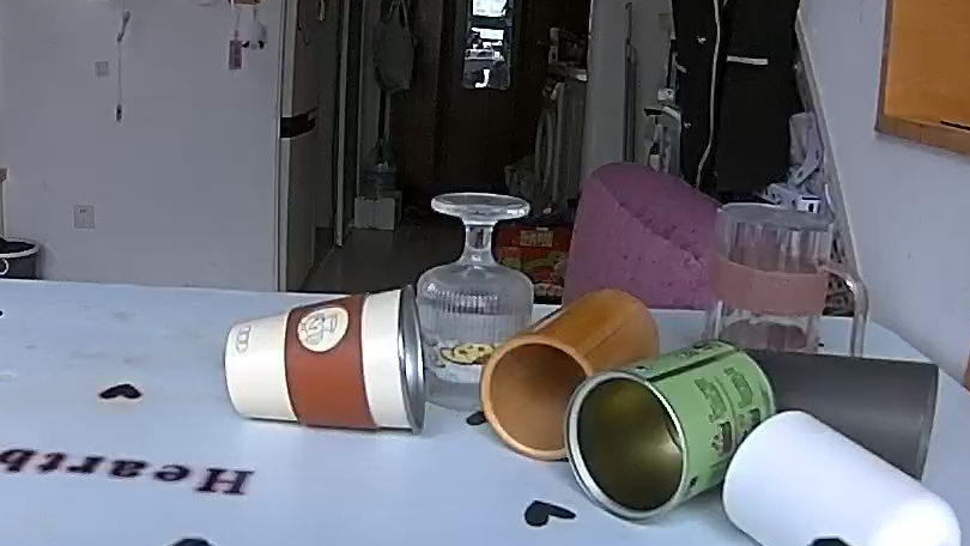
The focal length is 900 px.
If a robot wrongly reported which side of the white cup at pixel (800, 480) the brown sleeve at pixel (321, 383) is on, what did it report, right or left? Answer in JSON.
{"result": "right"}
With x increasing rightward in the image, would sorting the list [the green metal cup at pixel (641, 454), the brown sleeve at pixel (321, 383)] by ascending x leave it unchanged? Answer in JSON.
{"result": "no"}
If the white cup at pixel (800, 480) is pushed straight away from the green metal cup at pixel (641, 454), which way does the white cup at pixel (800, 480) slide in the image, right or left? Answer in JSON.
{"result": "right"}
